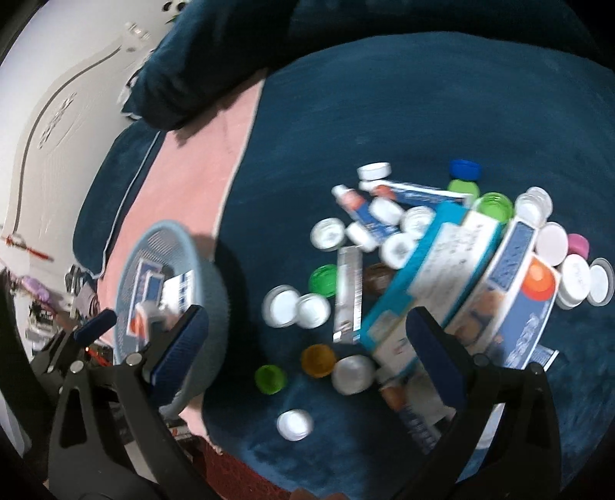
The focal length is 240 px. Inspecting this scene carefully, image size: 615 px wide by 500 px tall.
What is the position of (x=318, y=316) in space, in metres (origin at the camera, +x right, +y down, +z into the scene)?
(0.011, 0.060, 0.196)

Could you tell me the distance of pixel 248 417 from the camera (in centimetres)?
20.2

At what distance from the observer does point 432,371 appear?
0.253 feet

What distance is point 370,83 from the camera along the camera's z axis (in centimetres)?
27.2

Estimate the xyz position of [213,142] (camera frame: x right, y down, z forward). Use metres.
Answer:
(-0.192, -0.214, 0.432)

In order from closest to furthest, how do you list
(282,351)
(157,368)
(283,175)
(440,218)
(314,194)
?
1. (157,368)
2. (440,218)
3. (282,351)
4. (314,194)
5. (283,175)

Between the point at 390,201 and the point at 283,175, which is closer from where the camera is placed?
the point at 390,201

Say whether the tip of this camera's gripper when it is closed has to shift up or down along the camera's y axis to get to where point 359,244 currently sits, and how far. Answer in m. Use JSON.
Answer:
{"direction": "up", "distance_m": 0.038}

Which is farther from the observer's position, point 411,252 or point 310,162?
point 310,162

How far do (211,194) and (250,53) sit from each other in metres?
0.310

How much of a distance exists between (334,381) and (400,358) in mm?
62

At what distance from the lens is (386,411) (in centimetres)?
14.6

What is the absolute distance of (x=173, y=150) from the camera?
1.814 ft

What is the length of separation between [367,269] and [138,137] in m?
0.894

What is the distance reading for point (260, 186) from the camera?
0.309 metres

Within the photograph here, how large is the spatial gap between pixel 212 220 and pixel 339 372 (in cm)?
27.4

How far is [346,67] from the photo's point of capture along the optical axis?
12.20 inches

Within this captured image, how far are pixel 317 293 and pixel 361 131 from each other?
0.191 meters

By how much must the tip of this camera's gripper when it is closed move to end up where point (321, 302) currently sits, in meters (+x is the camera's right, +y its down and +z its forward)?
(0.012, 0.011, 0.070)

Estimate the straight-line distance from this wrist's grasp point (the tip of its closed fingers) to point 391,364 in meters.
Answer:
0.067

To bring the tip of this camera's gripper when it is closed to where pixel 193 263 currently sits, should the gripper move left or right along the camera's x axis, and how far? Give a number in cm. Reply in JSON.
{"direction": "left", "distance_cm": 10.7}

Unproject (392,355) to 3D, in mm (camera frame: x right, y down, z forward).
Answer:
(56, 71, 135)

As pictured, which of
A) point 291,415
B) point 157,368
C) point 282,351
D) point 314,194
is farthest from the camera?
point 314,194

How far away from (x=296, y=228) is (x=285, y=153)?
0.393 ft

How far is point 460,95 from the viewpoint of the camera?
195mm

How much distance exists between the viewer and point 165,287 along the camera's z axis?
25.2cm
